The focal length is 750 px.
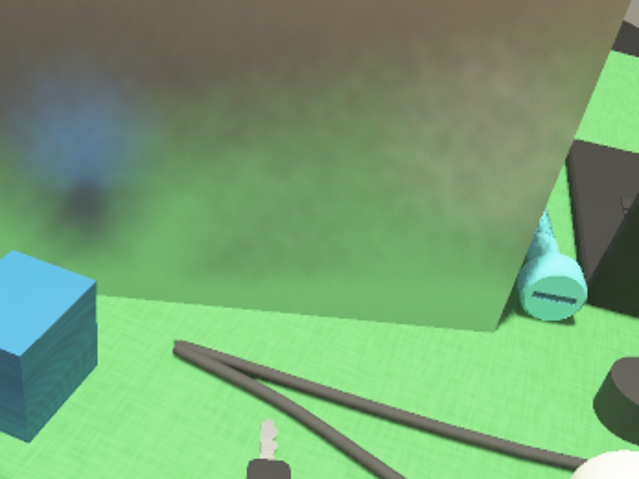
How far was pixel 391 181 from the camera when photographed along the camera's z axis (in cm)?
38.1

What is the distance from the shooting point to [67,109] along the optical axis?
0.349m

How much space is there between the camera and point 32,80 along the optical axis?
0.340 meters

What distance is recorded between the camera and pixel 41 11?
32.2cm

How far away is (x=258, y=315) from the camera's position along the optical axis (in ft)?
1.383

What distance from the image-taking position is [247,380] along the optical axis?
0.370 meters

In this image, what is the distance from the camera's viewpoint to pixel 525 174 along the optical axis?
383 mm

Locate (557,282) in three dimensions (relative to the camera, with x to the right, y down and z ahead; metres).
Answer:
(0.137, 0.025, 0.443)

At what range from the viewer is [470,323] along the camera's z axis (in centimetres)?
43.9

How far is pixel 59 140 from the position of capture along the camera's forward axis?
358 mm

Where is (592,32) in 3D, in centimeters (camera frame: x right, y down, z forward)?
(11.9, -9.1, 34.2)
